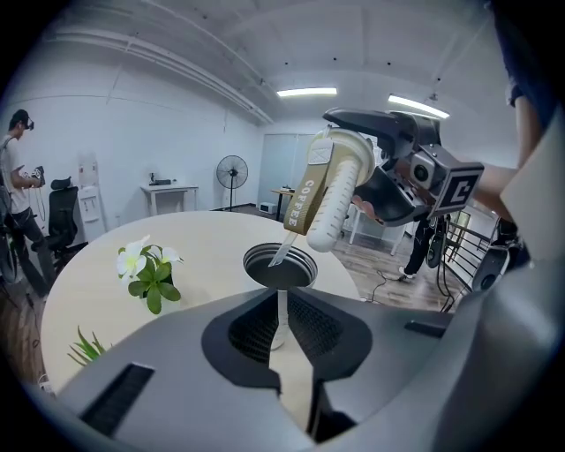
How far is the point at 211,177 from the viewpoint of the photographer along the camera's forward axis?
268.7 centimetres

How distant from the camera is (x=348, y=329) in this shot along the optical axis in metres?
0.049

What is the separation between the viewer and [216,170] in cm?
273.8

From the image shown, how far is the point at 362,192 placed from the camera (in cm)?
14.7

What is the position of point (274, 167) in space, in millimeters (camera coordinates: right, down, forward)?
(-189, -1668, 3773)

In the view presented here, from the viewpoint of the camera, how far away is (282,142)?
3515 mm

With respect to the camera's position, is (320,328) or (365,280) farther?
(365,280)

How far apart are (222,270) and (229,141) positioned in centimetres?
341.2

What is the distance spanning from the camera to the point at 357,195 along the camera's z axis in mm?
151

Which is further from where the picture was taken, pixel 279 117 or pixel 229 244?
pixel 279 117

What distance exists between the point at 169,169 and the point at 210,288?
2.649 meters

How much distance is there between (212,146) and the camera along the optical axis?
2.468 metres

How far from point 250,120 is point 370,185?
4210 millimetres

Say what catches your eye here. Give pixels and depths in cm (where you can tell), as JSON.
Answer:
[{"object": "dark open-mouthed cup", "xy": [279, 264]}, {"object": "tan label", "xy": [308, 190], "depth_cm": 11.6}, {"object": "bottle", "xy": [332, 199], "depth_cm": 9.9}]

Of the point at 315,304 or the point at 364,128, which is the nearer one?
the point at 315,304

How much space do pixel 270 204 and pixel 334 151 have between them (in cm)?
372.9

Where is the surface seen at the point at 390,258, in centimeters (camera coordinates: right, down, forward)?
(227.4, 72.6, 227.7)

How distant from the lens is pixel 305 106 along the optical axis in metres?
3.015
